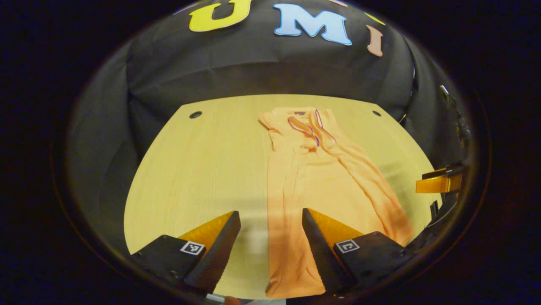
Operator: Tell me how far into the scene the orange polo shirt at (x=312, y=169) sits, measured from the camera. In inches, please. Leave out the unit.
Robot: 10.8
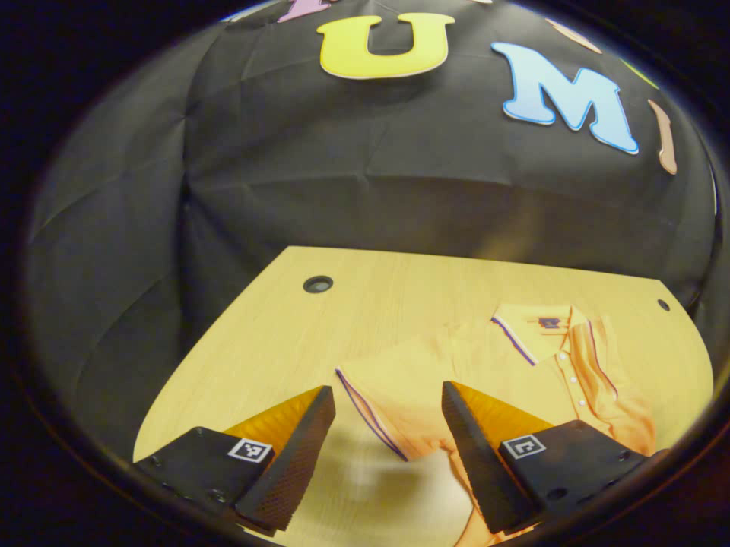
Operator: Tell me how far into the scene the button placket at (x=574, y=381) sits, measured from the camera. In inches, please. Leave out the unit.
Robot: 7.7
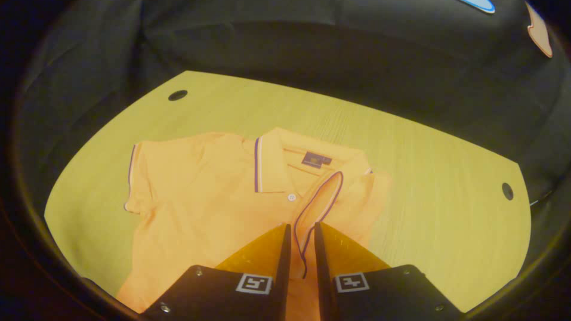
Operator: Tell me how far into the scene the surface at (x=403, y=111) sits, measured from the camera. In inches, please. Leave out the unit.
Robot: 14.6
